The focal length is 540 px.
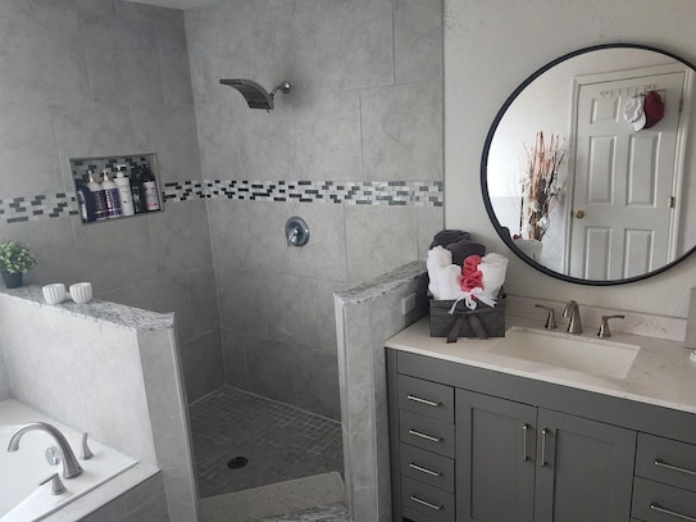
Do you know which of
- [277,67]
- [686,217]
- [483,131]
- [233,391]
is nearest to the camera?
[686,217]

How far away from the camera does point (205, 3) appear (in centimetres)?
313

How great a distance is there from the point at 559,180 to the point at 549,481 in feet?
3.78

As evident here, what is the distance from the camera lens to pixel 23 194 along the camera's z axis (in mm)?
2668

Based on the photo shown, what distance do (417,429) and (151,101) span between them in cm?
235

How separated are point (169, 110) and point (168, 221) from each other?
65 centimetres

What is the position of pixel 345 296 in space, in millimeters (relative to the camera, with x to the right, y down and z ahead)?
(-10, 140, 2110)

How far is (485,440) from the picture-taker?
6.61 ft

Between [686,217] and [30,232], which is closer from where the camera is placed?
[686,217]

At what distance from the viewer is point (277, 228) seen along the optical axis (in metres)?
3.23

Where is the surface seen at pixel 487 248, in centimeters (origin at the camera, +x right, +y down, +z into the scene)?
(64, -6, 248)

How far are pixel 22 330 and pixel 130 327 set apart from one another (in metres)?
0.93

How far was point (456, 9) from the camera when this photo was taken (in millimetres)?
2369

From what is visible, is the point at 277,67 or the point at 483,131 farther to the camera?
the point at 277,67

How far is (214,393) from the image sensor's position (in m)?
3.65

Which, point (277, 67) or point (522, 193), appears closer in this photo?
point (522, 193)

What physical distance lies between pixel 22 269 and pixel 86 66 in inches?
43.7

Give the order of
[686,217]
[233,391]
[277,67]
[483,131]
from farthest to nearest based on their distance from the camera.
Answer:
[233,391] → [277,67] → [483,131] → [686,217]

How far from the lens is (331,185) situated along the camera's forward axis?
2.93 metres

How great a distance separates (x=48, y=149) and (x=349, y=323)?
183 cm

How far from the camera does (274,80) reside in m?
3.00

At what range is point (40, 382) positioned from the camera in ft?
8.29

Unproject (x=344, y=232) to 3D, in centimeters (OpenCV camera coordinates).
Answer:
(-2, -15, 295)
